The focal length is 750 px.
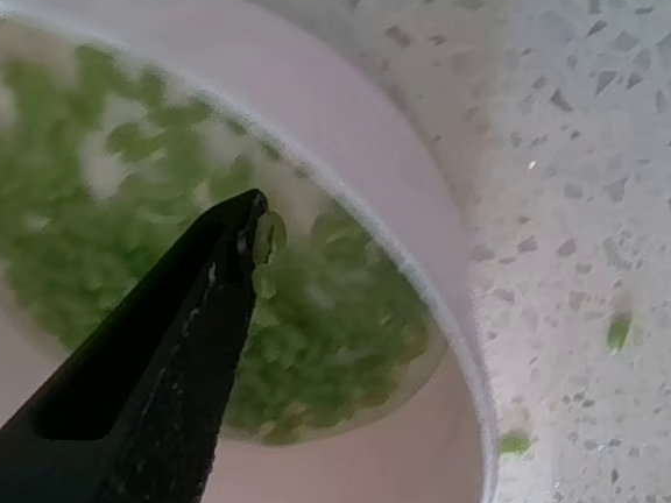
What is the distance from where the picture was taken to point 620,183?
123 mm

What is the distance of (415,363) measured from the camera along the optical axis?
0.159 m

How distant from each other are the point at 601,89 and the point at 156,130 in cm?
8.2

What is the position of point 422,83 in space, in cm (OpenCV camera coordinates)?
(1.5, -2.8, 12.5)

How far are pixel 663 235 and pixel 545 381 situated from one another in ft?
0.132

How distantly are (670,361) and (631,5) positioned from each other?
0.069 m

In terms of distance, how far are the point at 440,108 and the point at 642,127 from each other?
0.034m

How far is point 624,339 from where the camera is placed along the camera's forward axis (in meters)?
0.138

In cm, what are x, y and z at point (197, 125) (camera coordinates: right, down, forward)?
(-2.5, -2.3, 14.7)

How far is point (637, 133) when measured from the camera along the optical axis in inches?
4.64

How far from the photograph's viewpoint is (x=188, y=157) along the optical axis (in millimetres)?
151

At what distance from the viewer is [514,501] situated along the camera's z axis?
0.169m

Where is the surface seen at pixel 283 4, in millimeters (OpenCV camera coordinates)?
(-8, -40, 126)

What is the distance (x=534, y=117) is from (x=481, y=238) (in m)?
0.026

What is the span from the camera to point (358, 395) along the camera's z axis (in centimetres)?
16.6

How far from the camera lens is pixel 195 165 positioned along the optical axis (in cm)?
15.1

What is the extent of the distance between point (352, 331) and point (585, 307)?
49mm

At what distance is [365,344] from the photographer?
159 mm
